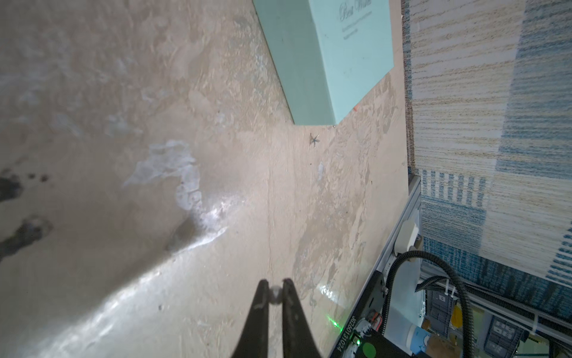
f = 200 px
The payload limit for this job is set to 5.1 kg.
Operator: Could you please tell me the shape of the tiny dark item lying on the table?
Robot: It is shaped like a small star.
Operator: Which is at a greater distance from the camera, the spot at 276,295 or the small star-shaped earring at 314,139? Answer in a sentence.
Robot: The small star-shaped earring is more distant.
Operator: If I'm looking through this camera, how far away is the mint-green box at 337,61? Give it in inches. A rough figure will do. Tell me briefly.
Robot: Approximately 4 inches.
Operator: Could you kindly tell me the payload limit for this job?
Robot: 5.1 kg
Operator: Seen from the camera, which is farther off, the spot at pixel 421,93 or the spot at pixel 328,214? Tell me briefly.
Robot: Probably the spot at pixel 421,93.
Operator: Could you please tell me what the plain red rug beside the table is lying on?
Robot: The rug isn't plain red; it is patterned in blue and cream.
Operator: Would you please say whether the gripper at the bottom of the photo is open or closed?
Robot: The gripper looks closed, or very nearly so, with its two fingers close together.
